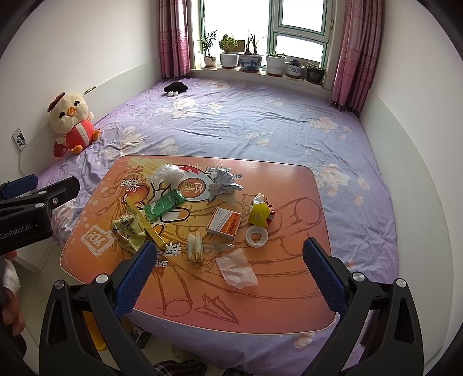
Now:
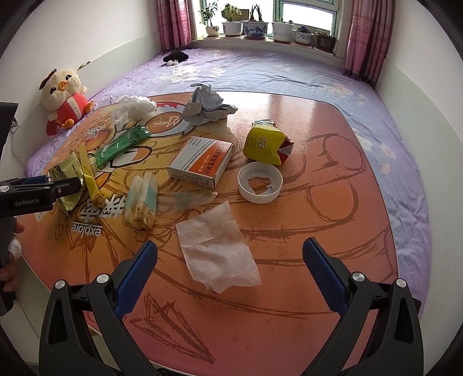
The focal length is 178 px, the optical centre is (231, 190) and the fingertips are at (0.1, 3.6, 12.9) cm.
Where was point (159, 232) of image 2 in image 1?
[206, 263]
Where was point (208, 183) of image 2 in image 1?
[230, 238]
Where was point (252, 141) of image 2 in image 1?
[253, 215]
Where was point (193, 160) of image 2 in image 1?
[221, 225]
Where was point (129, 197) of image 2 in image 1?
[188, 246]
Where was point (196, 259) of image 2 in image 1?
[228, 275]
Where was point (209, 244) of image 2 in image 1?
[233, 268]
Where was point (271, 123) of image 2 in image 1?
[263, 200]
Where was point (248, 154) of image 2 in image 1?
[250, 222]
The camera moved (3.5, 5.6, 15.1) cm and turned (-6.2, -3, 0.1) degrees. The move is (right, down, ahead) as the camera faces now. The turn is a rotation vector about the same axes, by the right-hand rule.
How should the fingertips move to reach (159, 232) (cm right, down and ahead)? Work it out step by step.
Same point in image 1: (206, 263)
Lens distortion: small
Without the rotation = (206, 263) rotated by (6.2, 3, -0.1) degrees = (216, 241)
Parallax in x = 216 - 159 = 57 px
Pixels from centre = 216 - 231 = -15 px
Depth = (focal length * move right - pixels from centre * move ahead) / parallax = (178 * 3.5 - (-15) * 15.1) / 57 = (623 - (-226.5)) / 57 = 849.5 / 57 = 14.9 cm
Right of the camera ~ -6.5 cm
Down from the camera ~ 3.7 cm
Offset = (right, down, depth) - fingertips = (-6.5, 3.7, 14.9) - (0.1, 3.6, 12.9) = (-6.6, 0.1, 2.0) cm
Between the fingers? no
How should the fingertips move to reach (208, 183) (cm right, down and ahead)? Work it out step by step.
Same point in image 1: (230, 238)
Lens distortion: small
Without the rotation = (230, 238) rotated by (6.2, 3, -0.1) degrees = (239, 218)
Parallax in y = 218 - 183 = 35 px
Pixels from centre = 218 - 190 = 28 px
Depth = (focal length * move down - pixels from centre * move ahead) / parallax = (178 * 5.6 - 28 * 15.1) / 35 = (996.8 - 422.8) / 35 = 574 / 35 = 16.4 cm
Right of the camera = (x - centre x) * depth / focal length = (208 - 231) * 16.4 / 178 = -2.1 cm
Down from the camera = (y - centre y) * depth / focal length = (183 - 190) * 16.4 / 178 = -0.6 cm
Offset = (right, down, depth) - fingertips = (-2.1, -0.6, 16.4) - (0.1, 3.6, 12.9) = (-2.2, -4.2, 3.5) cm
Between the fingers? no
